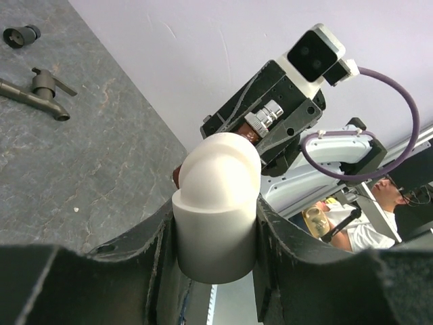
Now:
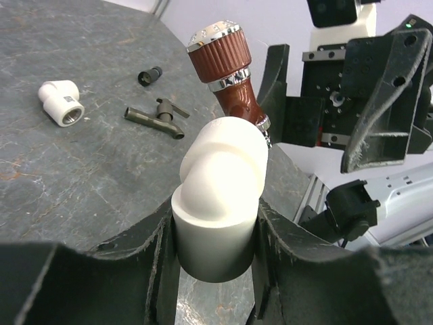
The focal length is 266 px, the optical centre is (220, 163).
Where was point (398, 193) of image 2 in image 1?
[275, 187]
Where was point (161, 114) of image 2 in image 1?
[38, 89]
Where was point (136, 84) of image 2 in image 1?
[1, 44]
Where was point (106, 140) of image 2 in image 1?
out of view
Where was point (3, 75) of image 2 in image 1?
out of view
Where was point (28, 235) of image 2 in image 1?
out of view
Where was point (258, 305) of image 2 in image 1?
on the gripper
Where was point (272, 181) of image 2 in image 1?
[166, 171]
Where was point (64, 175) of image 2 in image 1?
out of view
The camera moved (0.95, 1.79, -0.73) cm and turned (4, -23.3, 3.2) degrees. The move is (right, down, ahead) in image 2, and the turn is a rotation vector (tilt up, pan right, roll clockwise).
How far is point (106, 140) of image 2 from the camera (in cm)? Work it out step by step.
In image 1: out of view, so can't triangulate
Depth by eye ≈ 37.5 cm
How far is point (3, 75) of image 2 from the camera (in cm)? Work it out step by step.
In image 1: out of view, so can't triangulate
Depth by eye ≈ 33.4 cm
